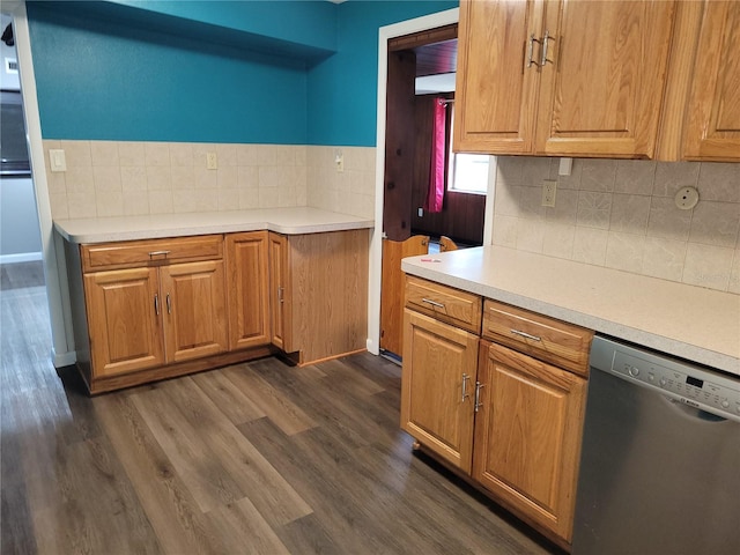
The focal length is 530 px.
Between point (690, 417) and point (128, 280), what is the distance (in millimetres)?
2476

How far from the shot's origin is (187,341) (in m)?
2.96

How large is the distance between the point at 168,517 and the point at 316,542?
55 cm

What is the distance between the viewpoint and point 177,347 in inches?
115

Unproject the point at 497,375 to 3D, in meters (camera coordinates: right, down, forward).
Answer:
(0.44, 0.34, 1.82)

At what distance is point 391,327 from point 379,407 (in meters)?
0.69

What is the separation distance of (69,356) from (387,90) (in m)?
2.46

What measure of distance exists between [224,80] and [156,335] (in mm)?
1701

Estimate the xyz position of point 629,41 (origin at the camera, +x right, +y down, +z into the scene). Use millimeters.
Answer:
(792, -722, 1606)

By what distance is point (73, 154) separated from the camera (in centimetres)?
296

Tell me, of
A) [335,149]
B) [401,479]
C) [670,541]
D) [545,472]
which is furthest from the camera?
[335,149]

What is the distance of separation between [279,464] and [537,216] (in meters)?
1.54

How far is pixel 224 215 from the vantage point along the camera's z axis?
3324 millimetres

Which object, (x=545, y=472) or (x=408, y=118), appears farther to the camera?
(x=408, y=118)

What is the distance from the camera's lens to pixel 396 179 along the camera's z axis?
3211 mm

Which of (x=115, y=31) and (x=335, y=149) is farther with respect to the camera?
(x=335, y=149)

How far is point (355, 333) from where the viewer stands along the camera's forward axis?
3438mm

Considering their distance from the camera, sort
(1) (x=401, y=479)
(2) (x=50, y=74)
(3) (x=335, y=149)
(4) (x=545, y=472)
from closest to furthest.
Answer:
(4) (x=545, y=472), (1) (x=401, y=479), (2) (x=50, y=74), (3) (x=335, y=149)

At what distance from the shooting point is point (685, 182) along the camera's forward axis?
1789 millimetres

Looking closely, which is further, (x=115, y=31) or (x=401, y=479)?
(x=115, y=31)

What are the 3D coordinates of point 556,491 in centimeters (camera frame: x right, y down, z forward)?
(59, 68, 168)

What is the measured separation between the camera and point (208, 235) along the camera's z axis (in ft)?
9.48

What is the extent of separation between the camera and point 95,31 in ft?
9.54
